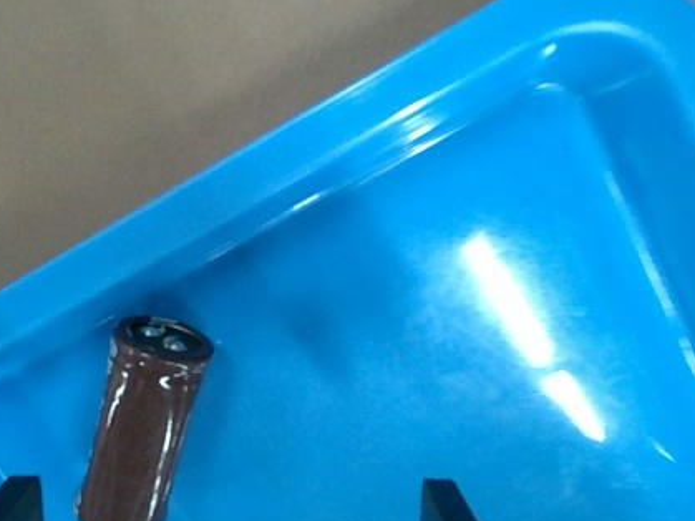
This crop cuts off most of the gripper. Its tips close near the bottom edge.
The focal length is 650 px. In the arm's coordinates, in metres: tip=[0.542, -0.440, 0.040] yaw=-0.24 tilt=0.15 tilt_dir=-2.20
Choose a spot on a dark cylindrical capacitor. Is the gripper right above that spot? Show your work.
Dark cylindrical capacitor: pixel (158, 362)
Spot straight below the gripper: (247, 437)
Error right in the picture ≈ -0.020 m
Error up in the picture ≈ 0.035 m
Picture right, in the arm's axes = (cos(yaw), sin(yaw)) = (cos(-0.24), sin(-0.24)) = (0.971, -0.238)
Picture up, in the arm's axes = (-sin(yaw), cos(yaw)) = (0.238, 0.971)
Move = error right * picture right + error up * picture up = -0.020 * (0.971, -0.238) + 0.035 * (0.238, 0.971) = (-0.011, 0.039) m
Target = tip + move = (0.542, -0.440) + (-0.011, 0.039) = (0.531, -0.401) m
Length of the move = sqrt((-0.011)^2 + 0.039^2) = 0.041 m
Lined up (within 0.02 m)? 0.041 >= 0.02, so no
